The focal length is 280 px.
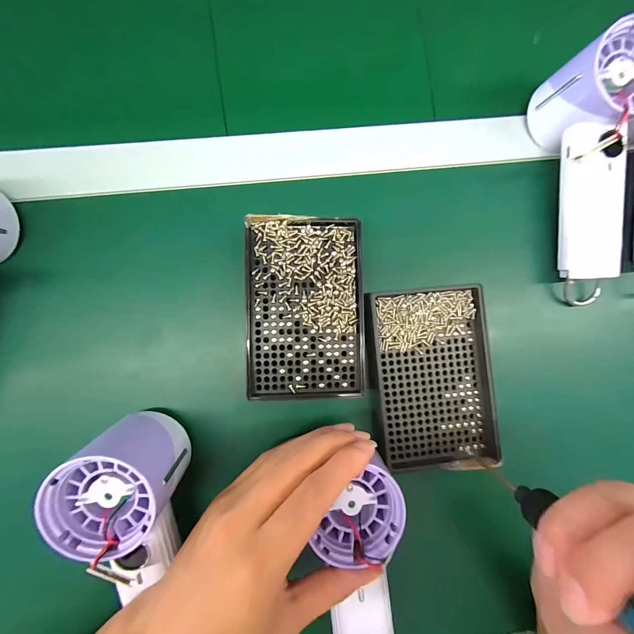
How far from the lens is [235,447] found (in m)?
0.248

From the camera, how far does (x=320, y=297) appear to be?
222mm

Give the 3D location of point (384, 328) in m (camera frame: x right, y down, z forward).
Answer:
(0.053, 0.009, 0.223)

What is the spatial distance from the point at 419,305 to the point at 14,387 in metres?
0.357

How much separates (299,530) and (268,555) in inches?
0.68

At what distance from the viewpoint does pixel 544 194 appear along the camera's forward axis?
0.250 meters

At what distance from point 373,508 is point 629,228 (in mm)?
323

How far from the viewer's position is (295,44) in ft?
2.674

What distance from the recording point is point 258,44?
0.785m

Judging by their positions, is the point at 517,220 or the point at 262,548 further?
the point at 517,220

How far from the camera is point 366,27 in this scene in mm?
816

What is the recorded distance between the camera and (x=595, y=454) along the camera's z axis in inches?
10.37

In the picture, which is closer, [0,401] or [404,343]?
[404,343]

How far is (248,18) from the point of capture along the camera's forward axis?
0.740m

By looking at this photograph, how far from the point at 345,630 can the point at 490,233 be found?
1.105 feet

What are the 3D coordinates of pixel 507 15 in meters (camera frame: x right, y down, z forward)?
(0.469, -0.743, 0.701)

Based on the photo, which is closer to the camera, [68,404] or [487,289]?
[487,289]

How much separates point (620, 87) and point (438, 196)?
135 mm

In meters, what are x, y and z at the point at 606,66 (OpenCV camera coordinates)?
(0.208, -0.180, 0.205)

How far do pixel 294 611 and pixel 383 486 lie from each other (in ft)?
0.273

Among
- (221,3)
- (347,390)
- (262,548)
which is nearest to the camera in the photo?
(262,548)

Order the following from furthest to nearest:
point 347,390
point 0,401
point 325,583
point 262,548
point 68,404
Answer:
point 68,404 → point 0,401 → point 347,390 → point 325,583 → point 262,548

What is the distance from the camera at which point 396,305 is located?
22.2cm
